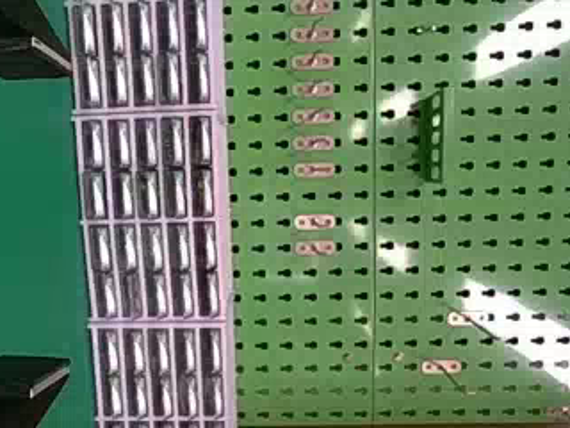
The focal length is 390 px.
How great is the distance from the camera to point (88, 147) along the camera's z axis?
0.567 metres

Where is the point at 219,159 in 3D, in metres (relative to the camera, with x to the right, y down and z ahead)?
(-0.107, -0.088, 0.623)

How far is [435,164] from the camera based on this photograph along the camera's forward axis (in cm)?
70.0

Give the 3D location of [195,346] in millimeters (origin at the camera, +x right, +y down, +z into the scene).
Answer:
(-144, 212, 601)

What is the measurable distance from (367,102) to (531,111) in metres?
0.301

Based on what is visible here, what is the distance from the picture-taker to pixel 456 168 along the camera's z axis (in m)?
0.745

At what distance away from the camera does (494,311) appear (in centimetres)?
77.6

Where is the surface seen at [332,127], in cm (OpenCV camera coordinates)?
(8.6, -16.2, 73.0)

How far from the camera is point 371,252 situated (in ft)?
2.480

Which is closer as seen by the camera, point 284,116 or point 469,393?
point 284,116

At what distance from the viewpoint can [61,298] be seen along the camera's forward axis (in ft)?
1.721

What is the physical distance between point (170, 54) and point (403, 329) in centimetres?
65.0

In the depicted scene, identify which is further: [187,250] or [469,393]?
[469,393]

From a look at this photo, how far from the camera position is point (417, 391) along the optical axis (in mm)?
788

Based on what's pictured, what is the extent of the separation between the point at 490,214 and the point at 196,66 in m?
0.596

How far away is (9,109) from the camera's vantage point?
43.3 cm

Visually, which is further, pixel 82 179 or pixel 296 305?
pixel 296 305

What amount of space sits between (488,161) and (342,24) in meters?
0.372

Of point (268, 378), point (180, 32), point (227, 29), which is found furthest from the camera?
point (268, 378)

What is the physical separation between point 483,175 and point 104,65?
68.7 centimetres

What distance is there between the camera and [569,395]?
798mm

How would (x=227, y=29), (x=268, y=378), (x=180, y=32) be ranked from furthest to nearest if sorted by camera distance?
(x=268, y=378)
(x=227, y=29)
(x=180, y=32)

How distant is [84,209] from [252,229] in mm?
301
